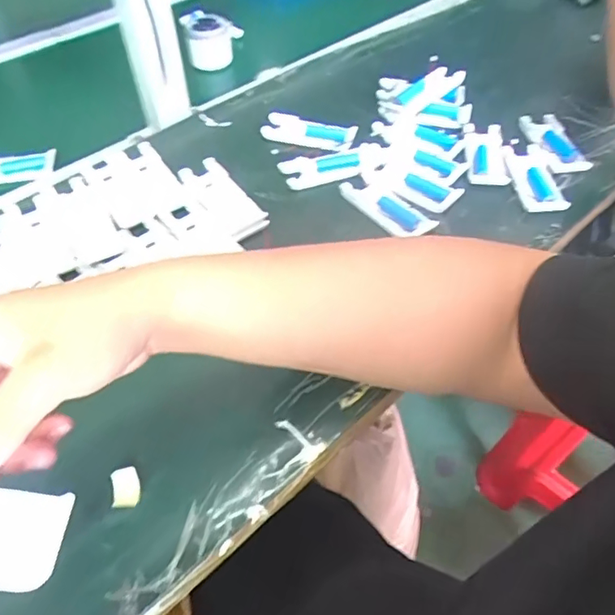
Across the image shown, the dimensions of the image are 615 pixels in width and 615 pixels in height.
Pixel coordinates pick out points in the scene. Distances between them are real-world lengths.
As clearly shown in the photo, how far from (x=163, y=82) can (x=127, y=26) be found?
62mm

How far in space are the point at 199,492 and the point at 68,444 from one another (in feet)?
0.318

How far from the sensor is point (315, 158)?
23.29 inches

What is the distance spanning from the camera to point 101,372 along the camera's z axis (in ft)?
0.912

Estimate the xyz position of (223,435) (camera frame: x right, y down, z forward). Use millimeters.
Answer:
(-62, 95, 390)

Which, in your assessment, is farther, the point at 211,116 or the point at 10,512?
the point at 211,116

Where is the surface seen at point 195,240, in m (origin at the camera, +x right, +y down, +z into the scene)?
(-0.111, -0.067, 0.525)

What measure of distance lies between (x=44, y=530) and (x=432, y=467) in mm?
977

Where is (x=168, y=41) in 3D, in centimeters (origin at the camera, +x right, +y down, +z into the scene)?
(-14.5, -27.6, 54.8)

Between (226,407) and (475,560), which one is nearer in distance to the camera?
(226,407)

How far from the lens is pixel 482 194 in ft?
1.783

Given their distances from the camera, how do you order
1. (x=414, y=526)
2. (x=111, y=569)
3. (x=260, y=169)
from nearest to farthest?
1. (x=111, y=569)
2. (x=260, y=169)
3. (x=414, y=526)

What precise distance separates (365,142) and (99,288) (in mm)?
408

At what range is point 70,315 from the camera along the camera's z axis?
27.3 cm

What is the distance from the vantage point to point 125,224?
52.4 cm

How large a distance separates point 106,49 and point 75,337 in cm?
71.0

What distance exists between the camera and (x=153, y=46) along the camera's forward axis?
548 millimetres

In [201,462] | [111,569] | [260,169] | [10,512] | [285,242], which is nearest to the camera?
[10,512]

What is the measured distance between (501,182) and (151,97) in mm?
399

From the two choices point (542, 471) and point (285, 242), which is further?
point (542, 471)

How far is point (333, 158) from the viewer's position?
585 millimetres

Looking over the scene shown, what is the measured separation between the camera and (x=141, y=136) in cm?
63.2

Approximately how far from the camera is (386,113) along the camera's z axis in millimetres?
644
